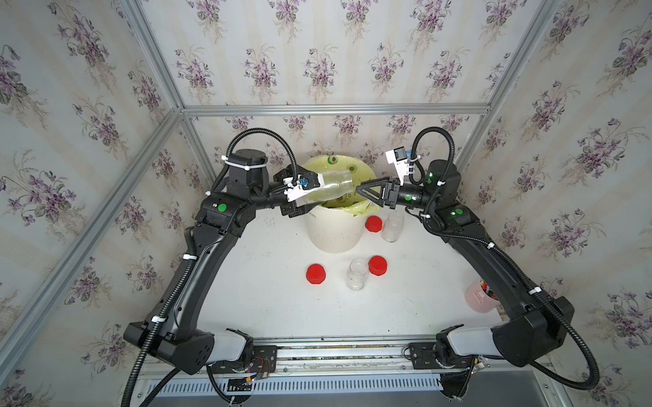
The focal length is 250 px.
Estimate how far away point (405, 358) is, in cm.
75.0
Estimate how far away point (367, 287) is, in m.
0.894
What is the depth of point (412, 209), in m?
0.626
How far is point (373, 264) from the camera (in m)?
0.930
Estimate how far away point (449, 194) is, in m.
0.547
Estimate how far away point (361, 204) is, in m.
0.751
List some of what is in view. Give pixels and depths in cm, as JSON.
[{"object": "aluminium rail frame", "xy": [355, 363], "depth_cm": 74.1}]
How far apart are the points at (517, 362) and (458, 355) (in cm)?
22.2
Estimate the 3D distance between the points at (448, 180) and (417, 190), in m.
0.092
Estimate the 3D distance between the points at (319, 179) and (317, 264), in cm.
50.8
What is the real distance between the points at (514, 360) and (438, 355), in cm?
32.6
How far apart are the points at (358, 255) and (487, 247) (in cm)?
53.9
